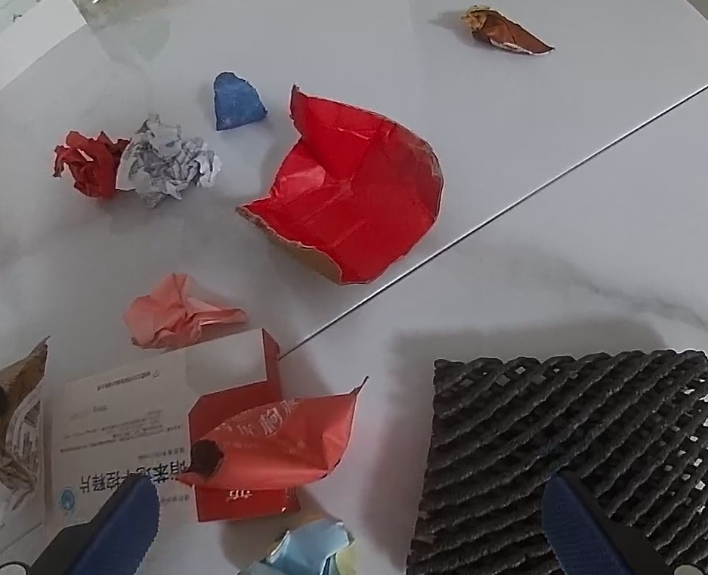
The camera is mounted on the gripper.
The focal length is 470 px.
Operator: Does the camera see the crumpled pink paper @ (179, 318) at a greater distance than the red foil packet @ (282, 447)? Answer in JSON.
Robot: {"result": true}
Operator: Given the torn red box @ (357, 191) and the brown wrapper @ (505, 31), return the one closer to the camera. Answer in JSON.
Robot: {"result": "torn red box"}
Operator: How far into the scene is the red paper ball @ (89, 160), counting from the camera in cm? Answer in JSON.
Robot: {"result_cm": 28.1}
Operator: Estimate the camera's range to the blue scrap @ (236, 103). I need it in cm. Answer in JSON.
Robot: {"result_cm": 27.9}
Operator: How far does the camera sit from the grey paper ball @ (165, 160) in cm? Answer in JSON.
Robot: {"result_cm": 25.0}
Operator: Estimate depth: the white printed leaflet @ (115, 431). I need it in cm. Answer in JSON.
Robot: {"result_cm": 19.2}
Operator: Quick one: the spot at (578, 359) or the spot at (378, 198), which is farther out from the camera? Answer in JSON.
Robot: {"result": "spot at (378, 198)"}
